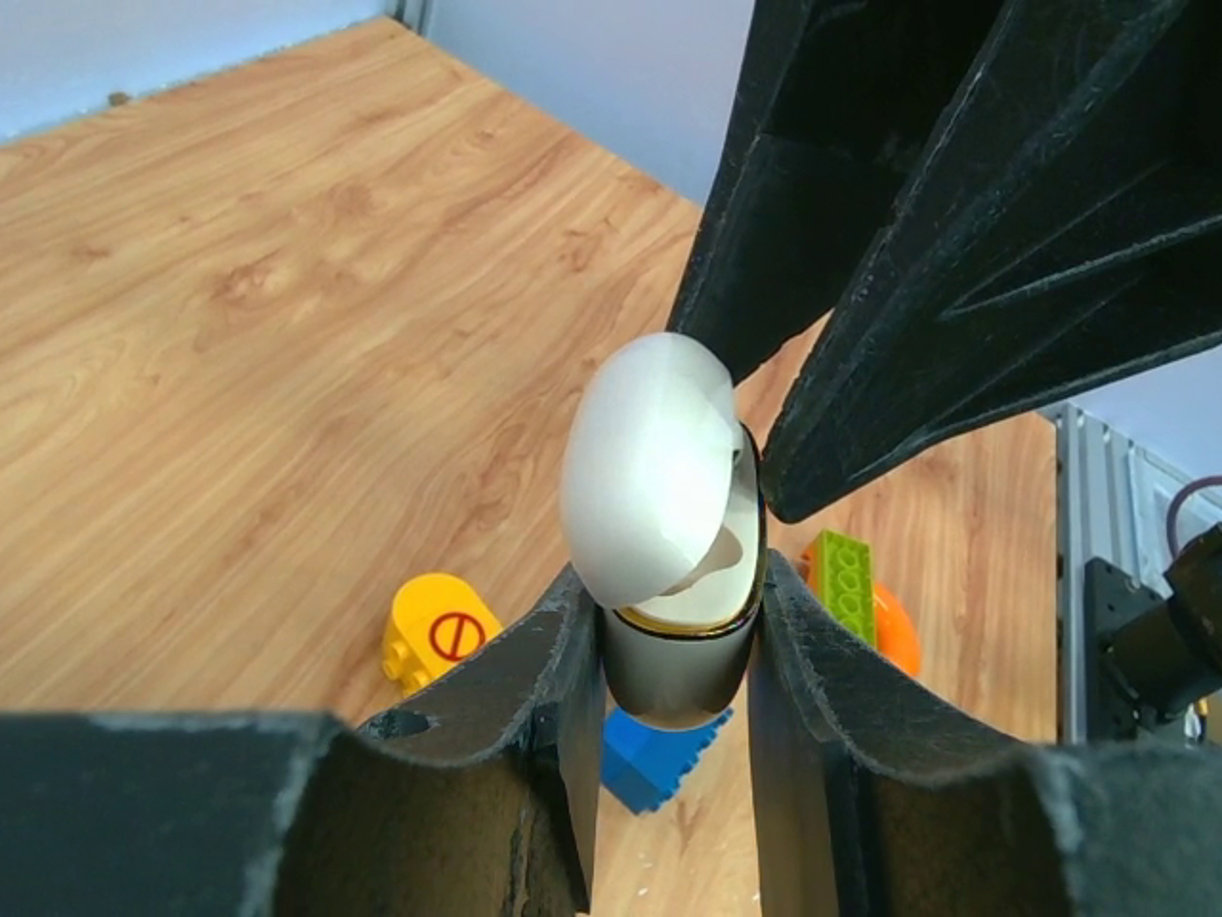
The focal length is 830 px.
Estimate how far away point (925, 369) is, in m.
0.12
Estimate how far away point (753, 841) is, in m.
0.38
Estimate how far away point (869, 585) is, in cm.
47.4
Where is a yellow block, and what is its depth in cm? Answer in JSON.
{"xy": [442, 625], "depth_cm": 35.3}
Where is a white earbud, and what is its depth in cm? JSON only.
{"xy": [661, 491], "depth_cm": 10.2}
